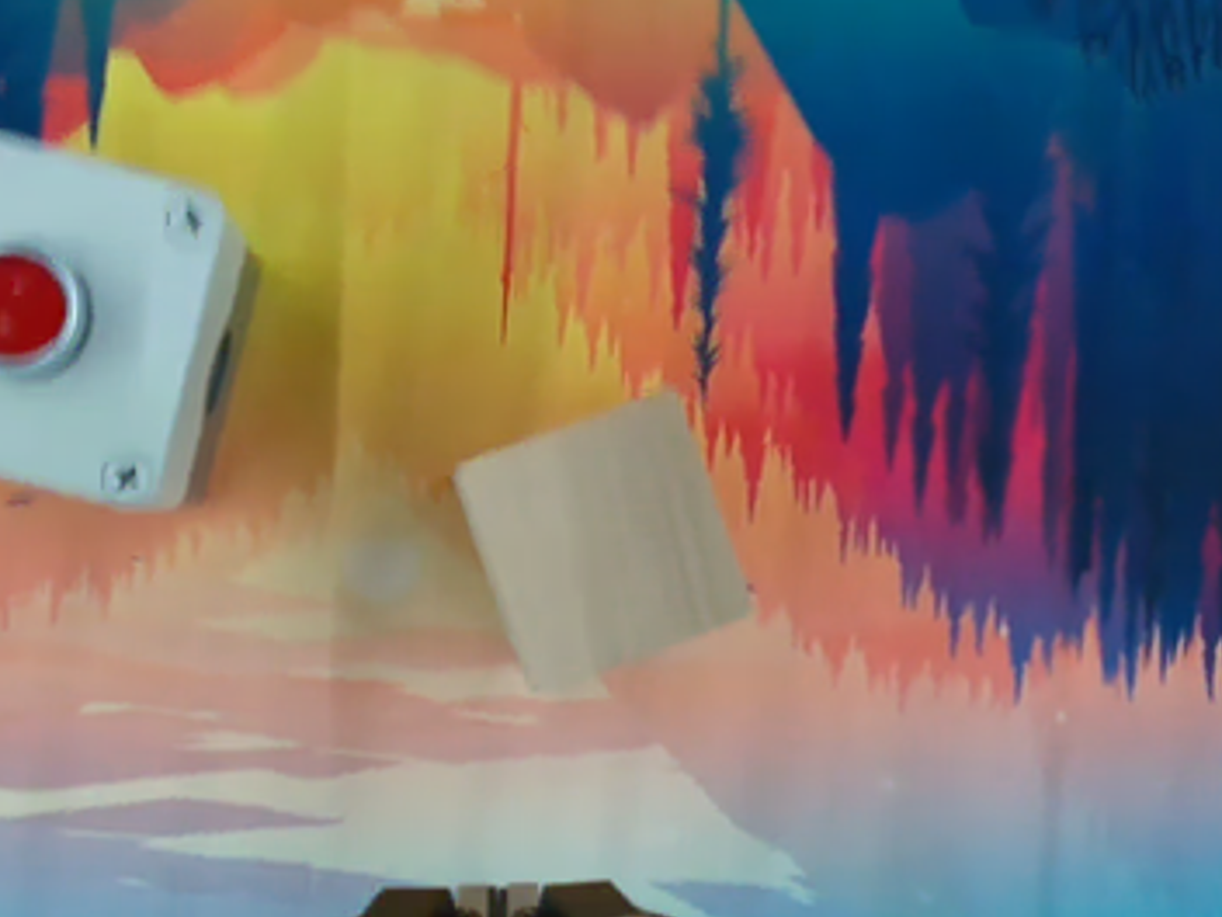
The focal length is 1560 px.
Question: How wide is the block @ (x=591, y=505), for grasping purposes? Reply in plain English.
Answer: Roughly 5.9 cm.

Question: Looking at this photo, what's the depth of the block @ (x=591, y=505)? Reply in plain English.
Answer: Roughly 38.7 cm from the viewpoint.

